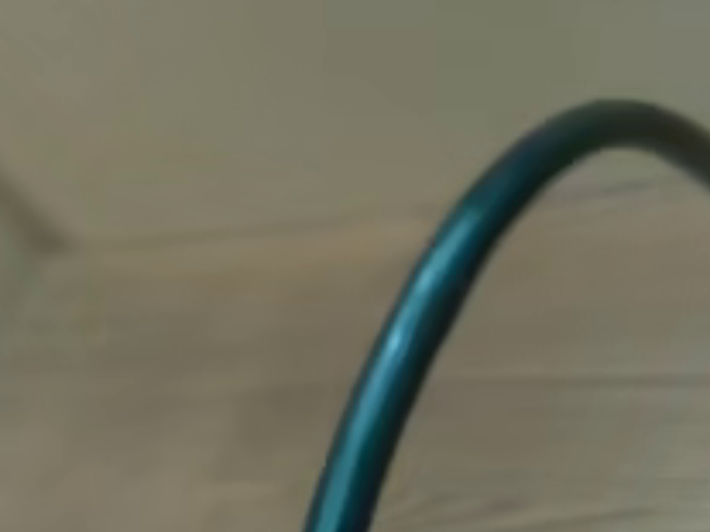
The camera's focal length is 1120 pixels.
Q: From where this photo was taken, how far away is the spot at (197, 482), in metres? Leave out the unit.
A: 0.85
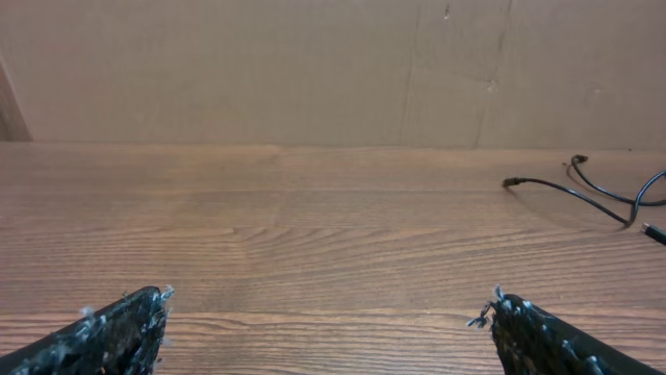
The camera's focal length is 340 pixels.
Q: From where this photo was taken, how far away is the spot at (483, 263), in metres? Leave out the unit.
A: 0.36
